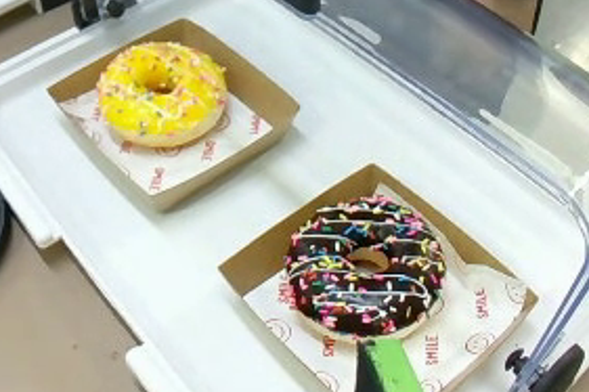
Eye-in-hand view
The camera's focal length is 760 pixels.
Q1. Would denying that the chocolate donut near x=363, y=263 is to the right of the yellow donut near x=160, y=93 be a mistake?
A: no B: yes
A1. B

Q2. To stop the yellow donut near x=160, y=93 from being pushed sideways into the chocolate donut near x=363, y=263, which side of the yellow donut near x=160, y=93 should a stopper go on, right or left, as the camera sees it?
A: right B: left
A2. A

